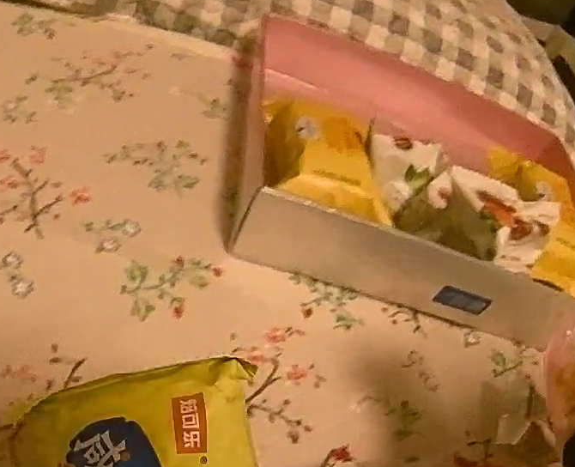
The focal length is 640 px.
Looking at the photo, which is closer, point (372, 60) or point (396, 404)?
point (396, 404)

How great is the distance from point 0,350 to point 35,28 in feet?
0.798

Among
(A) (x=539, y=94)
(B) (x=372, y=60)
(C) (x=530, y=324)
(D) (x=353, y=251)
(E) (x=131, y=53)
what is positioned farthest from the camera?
(A) (x=539, y=94)

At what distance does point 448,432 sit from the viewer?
11.74 inches

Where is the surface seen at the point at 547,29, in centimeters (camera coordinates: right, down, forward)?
(83.9, -66.5, 186.0)

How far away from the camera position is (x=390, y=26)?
47.5cm

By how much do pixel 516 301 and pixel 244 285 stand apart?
149 millimetres

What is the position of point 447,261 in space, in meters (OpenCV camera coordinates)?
(0.081, 0.012, 0.315)

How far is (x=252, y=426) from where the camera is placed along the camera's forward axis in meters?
0.254

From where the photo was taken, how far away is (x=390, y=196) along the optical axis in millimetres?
337

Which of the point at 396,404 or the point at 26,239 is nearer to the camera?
the point at 26,239

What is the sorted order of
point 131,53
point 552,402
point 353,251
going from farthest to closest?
point 131,53 > point 353,251 > point 552,402

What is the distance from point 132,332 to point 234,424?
0.138 meters

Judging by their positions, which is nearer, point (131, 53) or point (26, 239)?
point (26, 239)

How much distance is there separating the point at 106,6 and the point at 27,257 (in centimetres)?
23.7

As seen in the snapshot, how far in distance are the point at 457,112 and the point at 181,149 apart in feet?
0.772

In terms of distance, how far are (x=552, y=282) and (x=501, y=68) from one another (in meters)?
0.211

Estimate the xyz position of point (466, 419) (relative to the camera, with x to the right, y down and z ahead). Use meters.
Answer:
(0.094, 0.091, 0.309)

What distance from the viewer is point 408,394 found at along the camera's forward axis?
30.3cm

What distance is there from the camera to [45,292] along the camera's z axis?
0.255 m

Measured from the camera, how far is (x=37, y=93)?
0.338m

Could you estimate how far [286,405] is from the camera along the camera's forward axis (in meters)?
0.268

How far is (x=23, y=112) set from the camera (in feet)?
1.065
